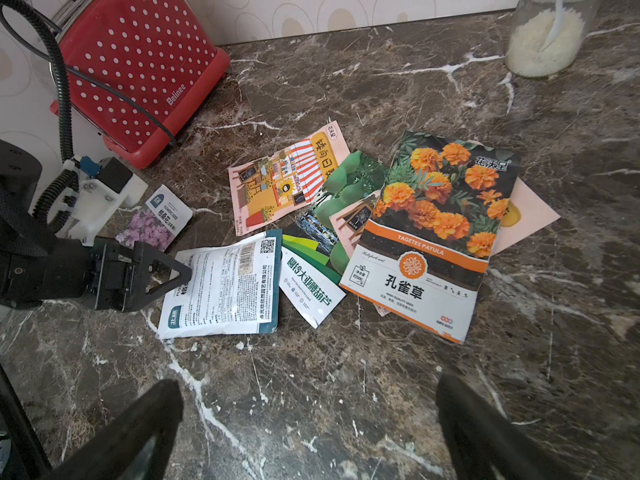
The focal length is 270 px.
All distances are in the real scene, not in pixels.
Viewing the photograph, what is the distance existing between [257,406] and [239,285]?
0.378ft

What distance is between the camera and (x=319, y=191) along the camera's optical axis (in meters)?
0.330

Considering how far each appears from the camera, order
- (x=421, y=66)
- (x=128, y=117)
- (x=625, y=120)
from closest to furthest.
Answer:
(x=625, y=120), (x=421, y=66), (x=128, y=117)

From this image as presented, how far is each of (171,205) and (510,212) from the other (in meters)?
0.439

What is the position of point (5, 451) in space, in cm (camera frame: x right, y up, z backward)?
(-39.5, -24.8, -31.9)

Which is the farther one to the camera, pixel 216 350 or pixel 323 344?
pixel 216 350

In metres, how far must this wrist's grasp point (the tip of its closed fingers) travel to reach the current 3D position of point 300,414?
0.174

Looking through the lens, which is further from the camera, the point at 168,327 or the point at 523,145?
the point at 168,327

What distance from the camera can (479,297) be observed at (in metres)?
0.233

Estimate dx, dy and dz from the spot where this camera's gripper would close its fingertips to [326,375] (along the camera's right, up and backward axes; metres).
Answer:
(0.009, -0.065, -0.151)

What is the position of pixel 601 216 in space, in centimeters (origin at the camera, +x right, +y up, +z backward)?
(22.7, 1.8, -22.8)

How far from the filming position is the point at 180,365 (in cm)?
30.2

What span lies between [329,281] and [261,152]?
234 mm

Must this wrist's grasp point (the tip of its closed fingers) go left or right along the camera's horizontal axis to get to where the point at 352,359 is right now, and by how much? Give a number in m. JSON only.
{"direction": "right", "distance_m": 0.032}

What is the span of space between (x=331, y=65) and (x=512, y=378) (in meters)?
0.445

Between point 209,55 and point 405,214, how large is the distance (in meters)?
0.480

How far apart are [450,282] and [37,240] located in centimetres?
34.8

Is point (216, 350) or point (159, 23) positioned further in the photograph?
point (159, 23)

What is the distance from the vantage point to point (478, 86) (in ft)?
1.057

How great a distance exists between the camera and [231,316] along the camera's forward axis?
296 mm

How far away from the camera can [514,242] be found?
241 millimetres

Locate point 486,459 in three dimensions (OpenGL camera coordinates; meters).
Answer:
(0.044, -0.054, -0.073)

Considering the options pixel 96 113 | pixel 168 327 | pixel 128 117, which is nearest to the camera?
pixel 168 327

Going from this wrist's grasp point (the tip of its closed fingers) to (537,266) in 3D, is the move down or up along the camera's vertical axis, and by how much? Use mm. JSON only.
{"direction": "up", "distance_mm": 30}

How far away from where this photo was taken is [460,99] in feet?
1.060

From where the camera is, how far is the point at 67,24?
1.171 ft

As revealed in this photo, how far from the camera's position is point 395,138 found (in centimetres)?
33.2
